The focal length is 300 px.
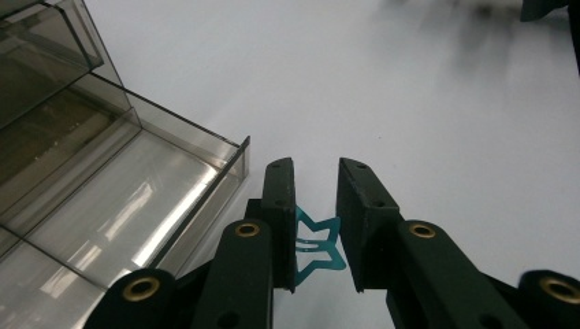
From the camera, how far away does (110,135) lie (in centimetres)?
15.9

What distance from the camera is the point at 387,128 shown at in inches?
7.29

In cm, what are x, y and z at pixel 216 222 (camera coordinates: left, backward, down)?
(3.4, -13.8, 2.7)

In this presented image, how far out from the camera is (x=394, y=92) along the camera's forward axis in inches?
8.10

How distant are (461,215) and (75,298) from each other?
179 millimetres

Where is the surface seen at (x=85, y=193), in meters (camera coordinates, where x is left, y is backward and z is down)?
(0.096, -0.140, 0.014)

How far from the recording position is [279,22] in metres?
0.24

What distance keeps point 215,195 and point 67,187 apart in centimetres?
7.6

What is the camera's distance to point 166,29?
224 mm

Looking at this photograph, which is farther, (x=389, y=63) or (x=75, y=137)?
(x=389, y=63)

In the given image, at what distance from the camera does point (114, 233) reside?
130 mm

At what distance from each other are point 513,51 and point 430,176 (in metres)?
0.18

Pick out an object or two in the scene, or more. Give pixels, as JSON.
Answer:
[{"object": "teal star-shaped clip", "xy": [315, 241]}]

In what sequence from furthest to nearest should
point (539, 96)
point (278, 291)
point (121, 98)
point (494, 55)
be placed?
point (494, 55) → point (539, 96) → point (121, 98) → point (278, 291)

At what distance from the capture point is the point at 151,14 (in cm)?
23.3

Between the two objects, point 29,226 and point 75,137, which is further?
point 75,137

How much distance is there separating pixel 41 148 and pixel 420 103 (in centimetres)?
22.5

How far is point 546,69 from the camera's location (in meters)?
0.24
